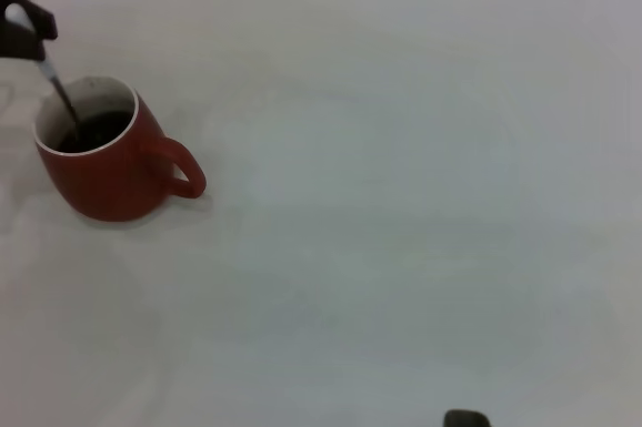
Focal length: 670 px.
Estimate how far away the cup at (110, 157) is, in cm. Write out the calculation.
Actual size ≈ 9.9 cm
Edge pixels: (64, 198), (154, 119)
Apparent size = √((154 - 64)² + (198 - 119)²) = 120 px
Depth = focal length · actual size / apparent size = 670 · 9.9 / 120 = 55.3 cm
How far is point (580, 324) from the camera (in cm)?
52.8
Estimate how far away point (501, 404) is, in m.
0.499
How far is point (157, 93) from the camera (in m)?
0.645
